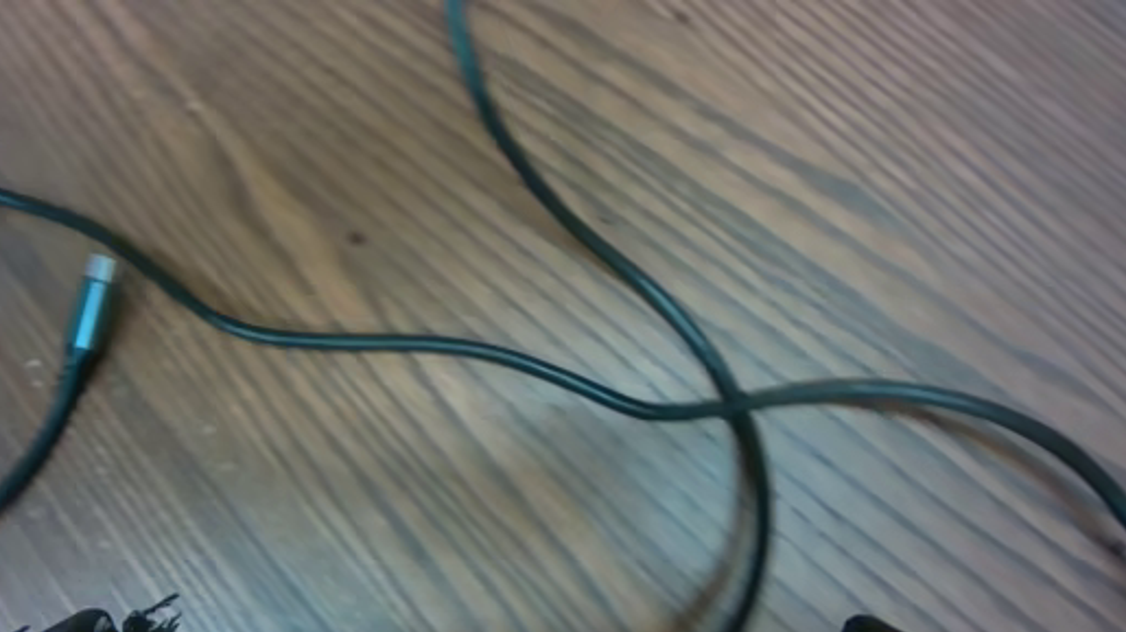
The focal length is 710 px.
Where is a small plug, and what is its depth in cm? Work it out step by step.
Location: (95, 294)
Opposite edges: (82, 355), (102, 256)
Size in pixels = √((102 − 82)² + (355 − 256)²) = 101 px
Physical size ≈ 3.0 cm
Distance = focal length × physical size / size in pixels = 710 × 3.0 / 101 = 21.1 cm
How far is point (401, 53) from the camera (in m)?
0.22
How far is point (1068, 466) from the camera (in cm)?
18.0
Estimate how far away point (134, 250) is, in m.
0.22
